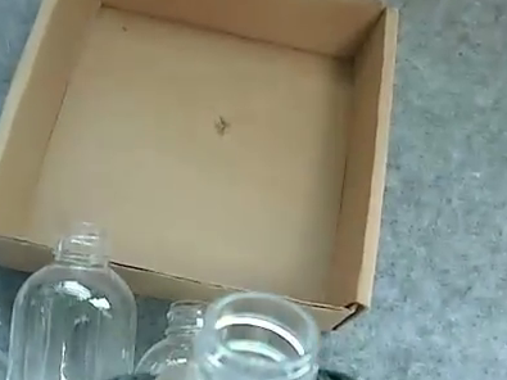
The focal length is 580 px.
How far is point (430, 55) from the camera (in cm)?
32.0
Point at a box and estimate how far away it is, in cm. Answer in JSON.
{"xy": [213, 144], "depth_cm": 28.0}
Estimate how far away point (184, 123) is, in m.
0.282
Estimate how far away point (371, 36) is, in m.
0.285
